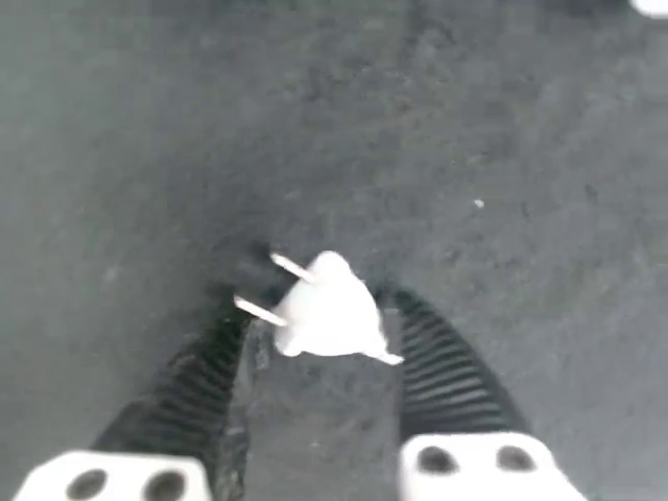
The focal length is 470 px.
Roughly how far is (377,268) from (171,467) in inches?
2.53

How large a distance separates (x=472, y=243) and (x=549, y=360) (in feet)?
0.220

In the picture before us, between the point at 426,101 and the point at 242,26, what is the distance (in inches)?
1.56

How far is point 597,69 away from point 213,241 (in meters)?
0.093

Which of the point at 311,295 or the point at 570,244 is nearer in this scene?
the point at 311,295

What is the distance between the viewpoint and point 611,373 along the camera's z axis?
0.584ft

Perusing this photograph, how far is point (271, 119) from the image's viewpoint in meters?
0.091

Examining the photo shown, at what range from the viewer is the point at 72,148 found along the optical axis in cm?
8.3

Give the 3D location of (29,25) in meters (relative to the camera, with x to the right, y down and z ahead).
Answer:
(-0.046, -0.033, 0.072)

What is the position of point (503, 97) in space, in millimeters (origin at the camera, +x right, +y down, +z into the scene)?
(38, -31, 103)

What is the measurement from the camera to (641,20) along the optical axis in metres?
0.102

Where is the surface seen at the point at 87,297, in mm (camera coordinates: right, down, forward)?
(-50, 11, 99)

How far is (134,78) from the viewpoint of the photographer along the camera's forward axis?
80mm

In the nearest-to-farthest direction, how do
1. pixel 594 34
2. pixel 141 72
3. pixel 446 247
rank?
pixel 141 72, pixel 594 34, pixel 446 247

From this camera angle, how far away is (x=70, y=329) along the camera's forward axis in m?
0.102

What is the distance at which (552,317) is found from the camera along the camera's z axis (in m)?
0.150

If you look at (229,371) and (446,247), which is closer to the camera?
(229,371)

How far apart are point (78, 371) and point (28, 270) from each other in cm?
2.9

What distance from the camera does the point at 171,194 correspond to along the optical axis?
9.3cm

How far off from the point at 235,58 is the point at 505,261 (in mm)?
88

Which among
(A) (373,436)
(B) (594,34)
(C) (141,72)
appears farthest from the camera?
(A) (373,436)

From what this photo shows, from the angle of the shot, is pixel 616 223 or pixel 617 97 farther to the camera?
pixel 616 223

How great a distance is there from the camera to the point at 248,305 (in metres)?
0.112
